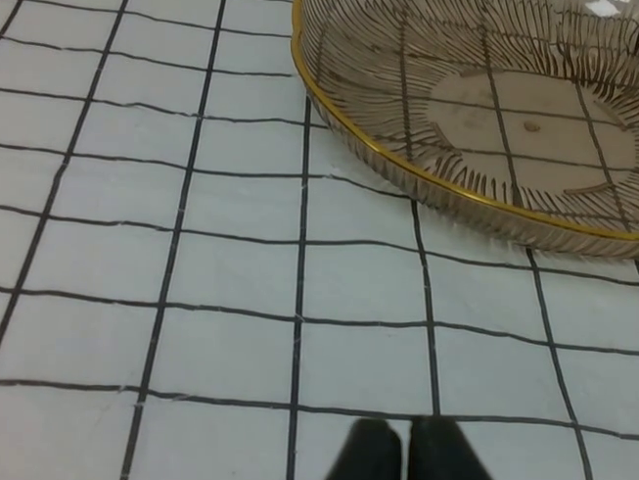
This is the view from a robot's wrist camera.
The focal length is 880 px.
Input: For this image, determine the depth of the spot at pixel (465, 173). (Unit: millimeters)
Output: It's roughly 386 mm from the lens.
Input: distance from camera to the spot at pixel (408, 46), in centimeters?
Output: 45.9 cm.
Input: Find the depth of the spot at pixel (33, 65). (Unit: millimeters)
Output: It's about 394 mm away.
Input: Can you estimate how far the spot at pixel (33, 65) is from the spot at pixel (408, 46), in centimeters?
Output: Around 18.2 cm, point to point.
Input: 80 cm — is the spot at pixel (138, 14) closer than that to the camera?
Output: yes
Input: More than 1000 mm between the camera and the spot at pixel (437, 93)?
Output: no
